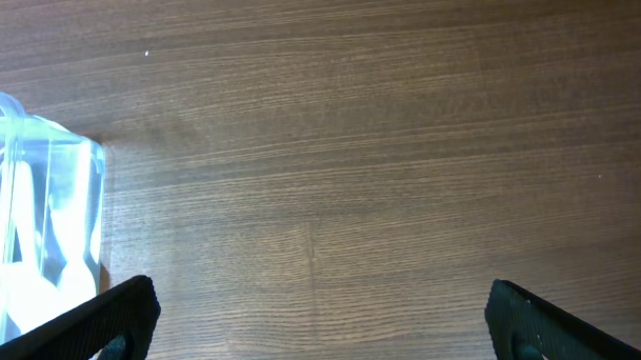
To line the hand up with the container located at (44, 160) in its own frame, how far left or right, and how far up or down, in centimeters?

Left by 25.4 centimeters; down by 5.0 centimeters

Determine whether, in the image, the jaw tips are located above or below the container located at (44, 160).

Below

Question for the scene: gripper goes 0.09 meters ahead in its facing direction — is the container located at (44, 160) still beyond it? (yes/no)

Yes

